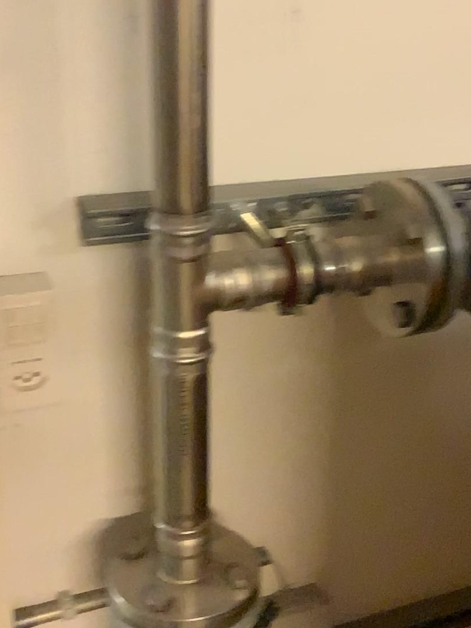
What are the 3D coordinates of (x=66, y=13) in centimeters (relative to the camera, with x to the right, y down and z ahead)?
(-17, -30, 92)

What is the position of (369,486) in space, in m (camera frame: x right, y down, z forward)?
(0.19, 0.25, 1.32)

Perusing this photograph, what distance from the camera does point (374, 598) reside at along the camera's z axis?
1407mm

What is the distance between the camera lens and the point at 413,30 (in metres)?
1.07

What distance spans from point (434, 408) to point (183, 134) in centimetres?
67

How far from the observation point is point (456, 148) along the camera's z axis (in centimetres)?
115

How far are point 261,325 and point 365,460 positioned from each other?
11.4 inches

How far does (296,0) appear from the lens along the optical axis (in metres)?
1.00

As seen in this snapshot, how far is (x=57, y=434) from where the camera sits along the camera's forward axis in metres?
1.09

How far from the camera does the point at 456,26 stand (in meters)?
1.09

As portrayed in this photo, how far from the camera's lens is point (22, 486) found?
109cm

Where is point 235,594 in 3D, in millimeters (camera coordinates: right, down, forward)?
(0, 291, 963)

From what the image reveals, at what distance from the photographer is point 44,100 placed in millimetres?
943

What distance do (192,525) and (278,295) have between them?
0.26 m

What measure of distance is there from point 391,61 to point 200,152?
0.38 meters

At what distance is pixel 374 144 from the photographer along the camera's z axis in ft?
3.62
